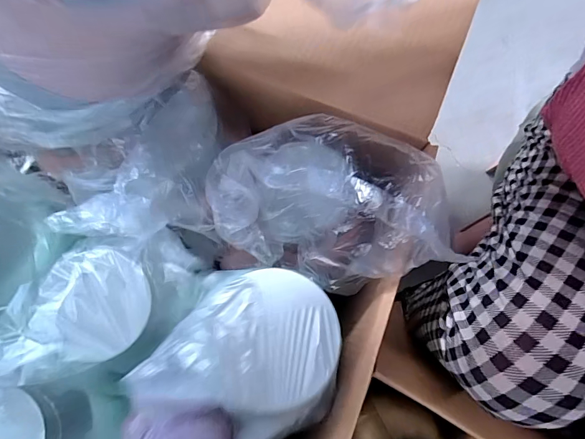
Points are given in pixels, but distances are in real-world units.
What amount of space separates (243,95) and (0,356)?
13.41 inches

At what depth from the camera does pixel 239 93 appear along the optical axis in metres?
0.430

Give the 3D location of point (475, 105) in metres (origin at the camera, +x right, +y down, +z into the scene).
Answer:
(0.441, -0.273, 0.879)

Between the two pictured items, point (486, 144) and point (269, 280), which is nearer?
point (269, 280)

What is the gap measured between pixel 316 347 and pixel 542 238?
204 mm

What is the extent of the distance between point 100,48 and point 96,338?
23.0 centimetres

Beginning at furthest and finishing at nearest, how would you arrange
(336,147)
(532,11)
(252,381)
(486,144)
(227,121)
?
(532,11), (486,144), (227,121), (336,147), (252,381)

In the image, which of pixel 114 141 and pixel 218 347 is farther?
pixel 114 141

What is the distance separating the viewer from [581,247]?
11.02 inches

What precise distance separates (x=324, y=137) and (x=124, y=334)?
9.63 inches

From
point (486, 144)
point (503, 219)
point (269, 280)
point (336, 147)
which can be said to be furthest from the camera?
point (486, 144)

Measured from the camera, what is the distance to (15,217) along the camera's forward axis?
1.269 feet

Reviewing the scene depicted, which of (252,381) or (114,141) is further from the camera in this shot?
(114,141)

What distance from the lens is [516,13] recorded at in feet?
3.271

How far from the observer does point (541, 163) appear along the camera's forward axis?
1.192ft

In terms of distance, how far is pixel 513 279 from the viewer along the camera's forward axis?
0.284 meters

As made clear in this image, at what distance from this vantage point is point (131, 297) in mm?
333

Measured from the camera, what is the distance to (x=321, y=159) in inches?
12.26

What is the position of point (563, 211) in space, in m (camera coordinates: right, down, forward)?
(0.226, -0.006, 0.305)

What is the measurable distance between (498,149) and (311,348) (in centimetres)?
77.1

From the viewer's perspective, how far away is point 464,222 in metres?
0.797

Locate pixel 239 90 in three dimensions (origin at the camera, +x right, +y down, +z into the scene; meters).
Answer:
(-0.061, -0.148, 0.424)

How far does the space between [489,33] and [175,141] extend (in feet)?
3.412
